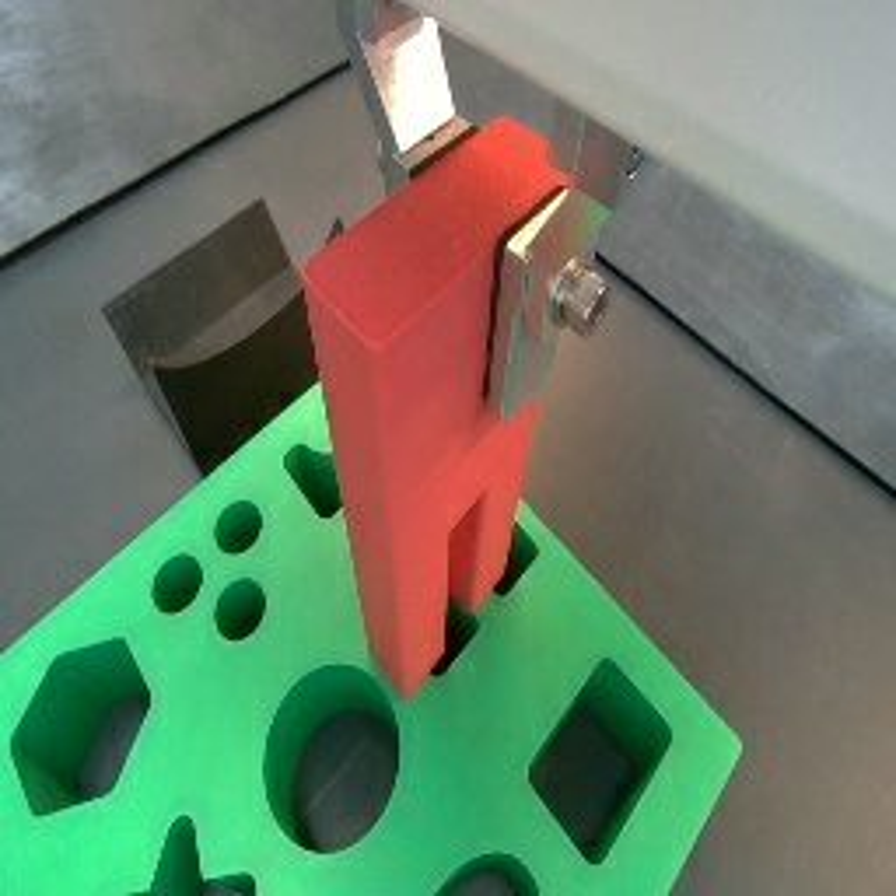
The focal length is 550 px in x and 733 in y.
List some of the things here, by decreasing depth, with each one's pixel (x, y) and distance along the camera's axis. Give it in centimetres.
black plastic part: [218, 334], 37.0 cm
green shape sorter board: [155, 722], 21.7 cm

